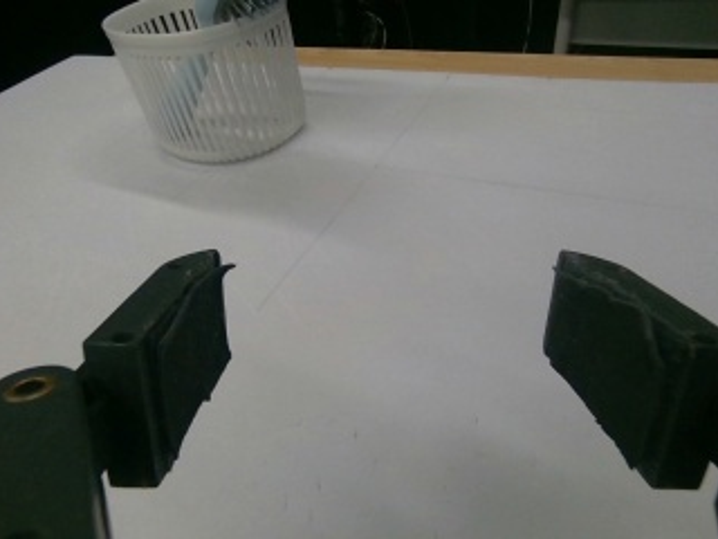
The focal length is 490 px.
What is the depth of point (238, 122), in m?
0.331
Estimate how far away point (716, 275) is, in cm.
21.3
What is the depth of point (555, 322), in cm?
9.5
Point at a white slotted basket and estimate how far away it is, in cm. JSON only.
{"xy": [214, 77], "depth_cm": 30.5}
